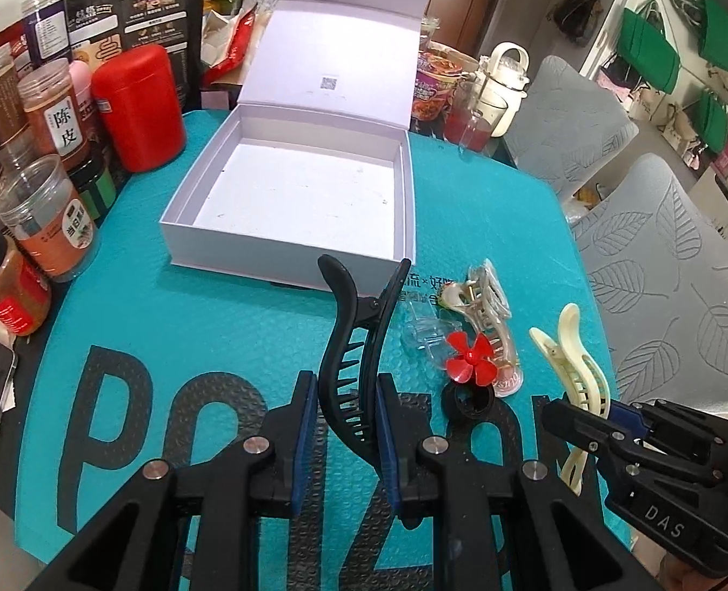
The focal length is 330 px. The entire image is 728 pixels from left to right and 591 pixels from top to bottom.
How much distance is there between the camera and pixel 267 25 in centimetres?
34.5

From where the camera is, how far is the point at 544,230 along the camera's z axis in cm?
42.1

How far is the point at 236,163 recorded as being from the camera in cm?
36.4

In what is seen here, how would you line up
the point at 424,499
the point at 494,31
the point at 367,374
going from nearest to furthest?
the point at 424,499, the point at 367,374, the point at 494,31

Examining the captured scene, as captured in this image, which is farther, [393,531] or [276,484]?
[393,531]

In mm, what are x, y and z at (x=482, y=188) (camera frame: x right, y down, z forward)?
(171, -151, 435)

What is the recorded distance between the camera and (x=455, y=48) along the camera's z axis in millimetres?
2977

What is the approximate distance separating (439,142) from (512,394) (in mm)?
376

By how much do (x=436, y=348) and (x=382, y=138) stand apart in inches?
10.76

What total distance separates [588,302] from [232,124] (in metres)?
0.512

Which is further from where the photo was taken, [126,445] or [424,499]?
[126,445]

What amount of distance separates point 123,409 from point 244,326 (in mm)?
129

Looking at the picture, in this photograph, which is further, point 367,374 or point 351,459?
point 351,459

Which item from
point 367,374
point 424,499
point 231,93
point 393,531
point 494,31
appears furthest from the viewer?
point 494,31

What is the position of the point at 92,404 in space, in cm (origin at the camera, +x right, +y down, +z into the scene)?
(-22.2, 9.2, 19.5)

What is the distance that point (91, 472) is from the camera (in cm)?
16.6

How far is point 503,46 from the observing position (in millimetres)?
418

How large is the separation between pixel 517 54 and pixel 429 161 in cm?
32.9

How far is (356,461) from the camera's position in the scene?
9.06 inches

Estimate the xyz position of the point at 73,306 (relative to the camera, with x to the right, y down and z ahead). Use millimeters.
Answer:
(-282, 10, 232)

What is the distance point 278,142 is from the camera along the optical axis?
15.65 inches

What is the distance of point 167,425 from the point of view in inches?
8.21

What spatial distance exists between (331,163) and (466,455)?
0.386m
